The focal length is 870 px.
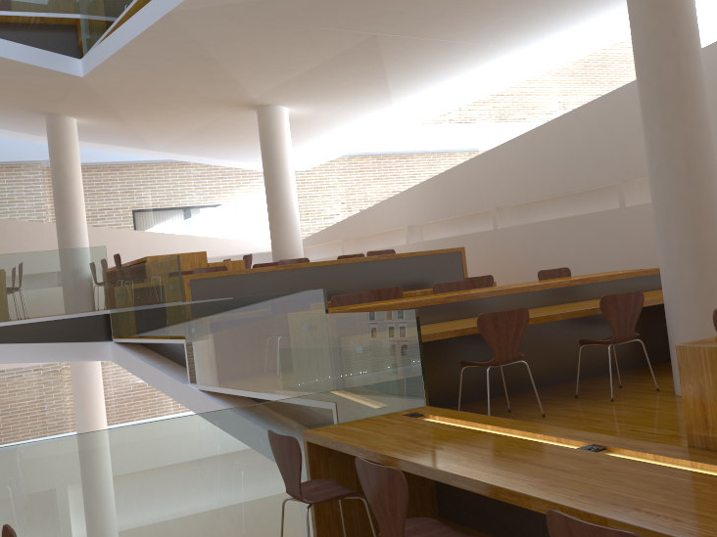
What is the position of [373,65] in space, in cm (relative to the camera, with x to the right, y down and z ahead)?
(17, -230, 972)

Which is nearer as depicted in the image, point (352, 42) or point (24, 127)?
point (352, 42)

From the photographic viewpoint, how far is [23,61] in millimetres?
10270

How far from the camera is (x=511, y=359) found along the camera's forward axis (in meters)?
5.34

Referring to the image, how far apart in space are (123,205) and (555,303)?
34.0 ft

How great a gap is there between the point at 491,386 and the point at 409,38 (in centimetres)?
404

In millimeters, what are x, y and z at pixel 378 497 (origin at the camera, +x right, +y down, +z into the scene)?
(74, 827, 3164)

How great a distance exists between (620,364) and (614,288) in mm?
618

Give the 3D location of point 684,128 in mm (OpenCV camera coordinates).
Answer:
(2060, -885, 5379)

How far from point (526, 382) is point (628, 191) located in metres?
2.90

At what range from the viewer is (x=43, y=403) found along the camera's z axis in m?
14.6

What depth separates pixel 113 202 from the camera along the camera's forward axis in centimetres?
1524

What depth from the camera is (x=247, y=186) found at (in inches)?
642

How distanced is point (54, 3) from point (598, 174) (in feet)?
22.0

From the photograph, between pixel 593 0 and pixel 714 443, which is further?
pixel 593 0

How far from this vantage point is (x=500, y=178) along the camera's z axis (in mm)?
10252

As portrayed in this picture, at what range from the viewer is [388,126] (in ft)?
42.1

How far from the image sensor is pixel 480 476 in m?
3.13

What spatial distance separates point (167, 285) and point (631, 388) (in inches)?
183

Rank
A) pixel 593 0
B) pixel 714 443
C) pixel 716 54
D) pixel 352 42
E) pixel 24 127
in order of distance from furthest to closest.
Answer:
pixel 24 127 > pixel 352 42 > pixel 593 0 > pixel 716 54 > pixel 714 443

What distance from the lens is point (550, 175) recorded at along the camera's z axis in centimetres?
940

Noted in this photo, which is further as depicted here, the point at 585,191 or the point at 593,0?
the point at 585,191

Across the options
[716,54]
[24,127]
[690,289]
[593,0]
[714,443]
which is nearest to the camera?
[714,443]
